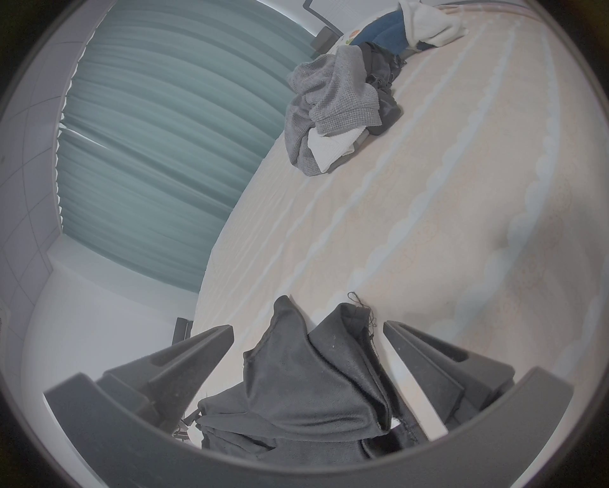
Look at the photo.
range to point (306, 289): 0.19 m
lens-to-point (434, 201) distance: 0.11 m
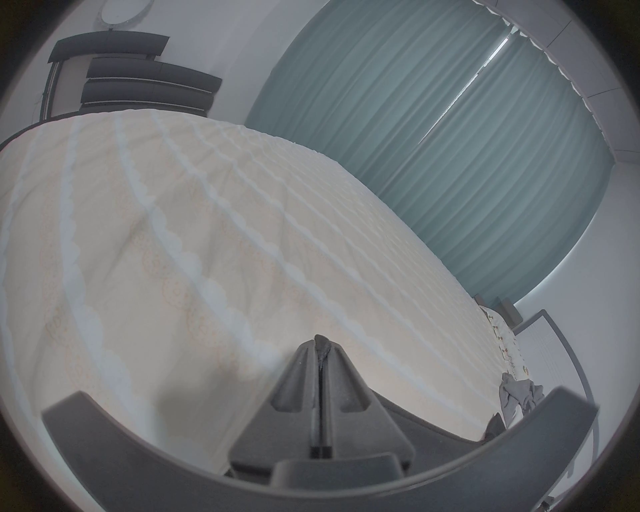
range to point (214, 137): 0.27 m
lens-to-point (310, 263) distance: 0.19 m
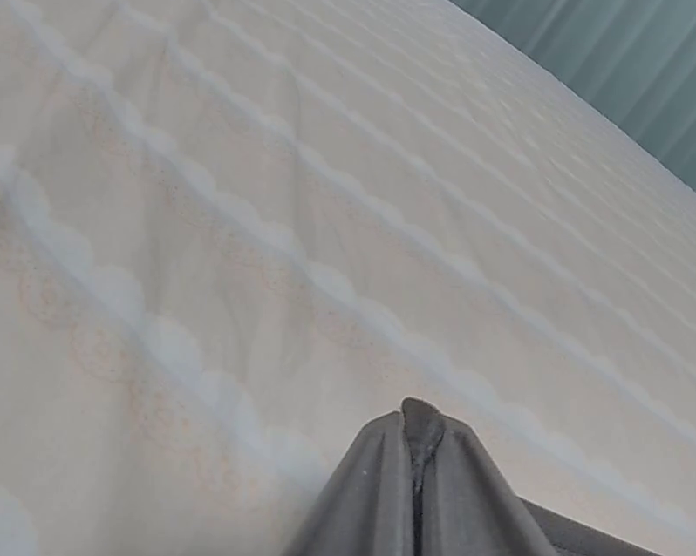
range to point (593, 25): 1.12 m
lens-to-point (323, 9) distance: 0.46 m
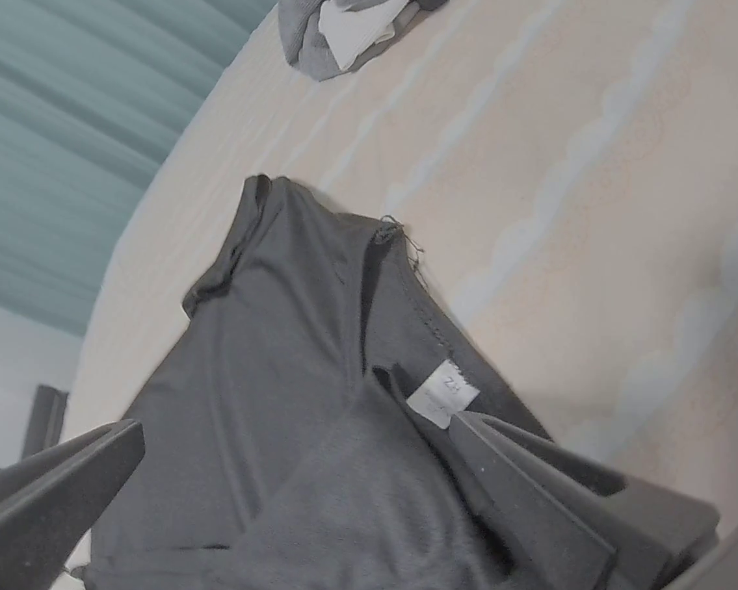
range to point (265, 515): 0.16 m
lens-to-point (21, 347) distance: 1.57 m
